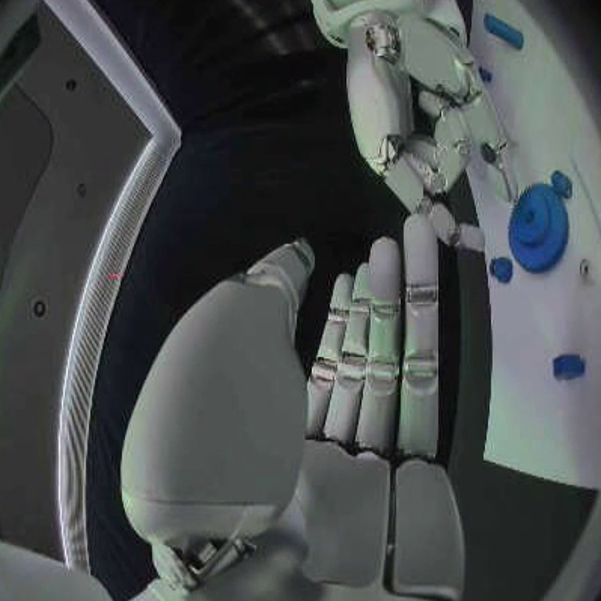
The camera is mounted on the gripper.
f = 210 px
Input: Identify the one closer to the camera: the spot at (298, 131) or the spot at (160, 163).
A) the spot at (298, 131)
B) the spot at (160, 163)
Output: A) the spot at (298, 131)
Input: which is deeper the spot at (303, 204) or the spot at (146, 276)
A) the spot at (146, 276)
B) the spot at (303, 204)
Output: A) the spot at (146, 276)
Input: how far between the spot at (179, 190) and the spot at (160, 163)
A) 5.5 in
B) 9.2 in
C) 15.4 in
D) 3.3 in
Output: C) 15.4 in
Input: i need the depth for the spot at (170, 190)
A) 23.9 in
B) 42.0 in
Output: B) 42.0 in
